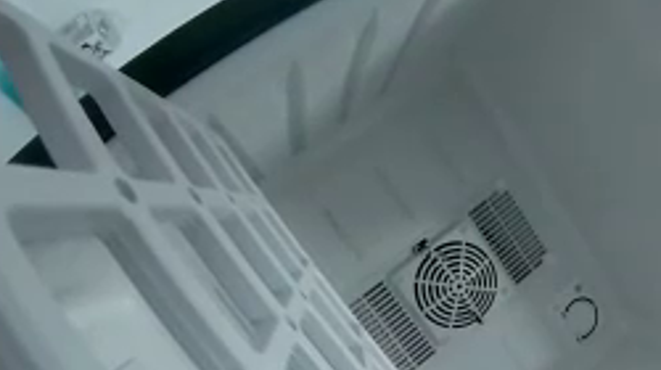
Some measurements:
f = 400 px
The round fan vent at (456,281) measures 3.2 in across.
